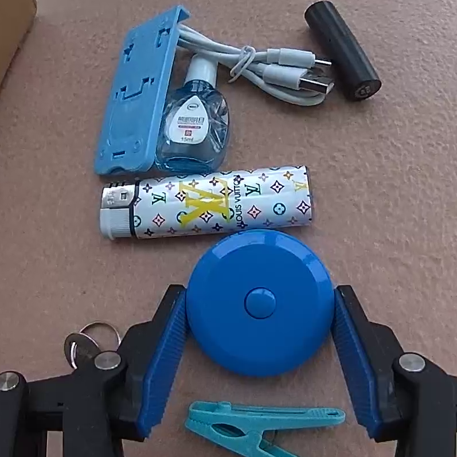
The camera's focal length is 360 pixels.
1. If this image were projected onto a thin translucent screen, which side of the patterned white lighter would the black cylinder at pixel x=343, y=50 seem to be on, right or left, to someone standing behind the screen?
Left.
2. For someone standing opposite the camera and facing it, is the small eye-drop bottle at pixel x=194, y=131 to their left or right of the black cylinder at pixel x=343, y=50?
Right.
